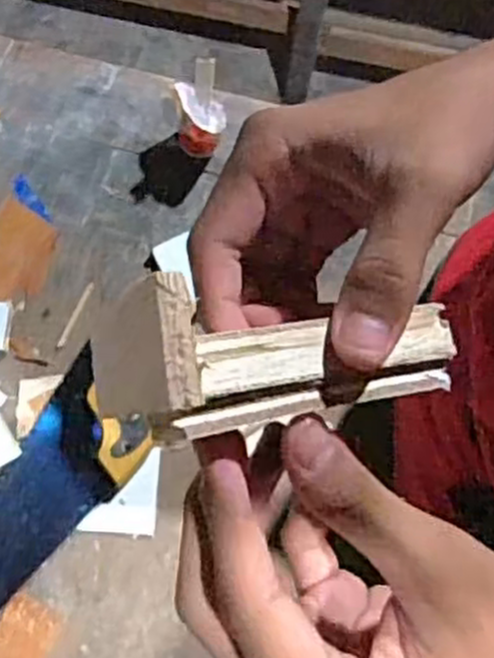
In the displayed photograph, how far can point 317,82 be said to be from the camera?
1.572 meters

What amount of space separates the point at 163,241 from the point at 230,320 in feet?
1.540

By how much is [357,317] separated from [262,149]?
0.230 ft

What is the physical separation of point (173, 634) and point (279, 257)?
460mm

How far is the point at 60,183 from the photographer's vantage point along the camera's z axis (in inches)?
29.24

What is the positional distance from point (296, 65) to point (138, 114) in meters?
0.882

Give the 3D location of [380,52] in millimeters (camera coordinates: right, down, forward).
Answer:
(256, -533, 1421)

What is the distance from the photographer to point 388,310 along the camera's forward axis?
9.26 inches

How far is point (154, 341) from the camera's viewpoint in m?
0.710

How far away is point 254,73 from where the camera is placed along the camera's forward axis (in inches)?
61.97

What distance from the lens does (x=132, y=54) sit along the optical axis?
1582 mm

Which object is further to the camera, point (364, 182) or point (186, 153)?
point (186, 153)

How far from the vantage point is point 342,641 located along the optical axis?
0.938 feet

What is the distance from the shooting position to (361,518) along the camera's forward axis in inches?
9.67

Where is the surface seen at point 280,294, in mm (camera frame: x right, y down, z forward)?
(13, -16, 320)

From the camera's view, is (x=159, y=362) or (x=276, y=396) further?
(x=159, y=362)

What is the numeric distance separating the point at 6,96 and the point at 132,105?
5.19 inches

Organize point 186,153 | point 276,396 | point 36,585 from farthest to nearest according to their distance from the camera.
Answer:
point 186,153 → point 36,585 → point 276,396

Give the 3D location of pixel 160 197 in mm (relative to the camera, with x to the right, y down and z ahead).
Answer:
(-86, -132, 746)

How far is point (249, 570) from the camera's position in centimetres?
23.9

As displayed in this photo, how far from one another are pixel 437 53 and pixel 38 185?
0.966 metres

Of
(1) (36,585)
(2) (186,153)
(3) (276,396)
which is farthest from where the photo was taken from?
(2) (186,153)

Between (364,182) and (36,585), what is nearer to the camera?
(364,182)
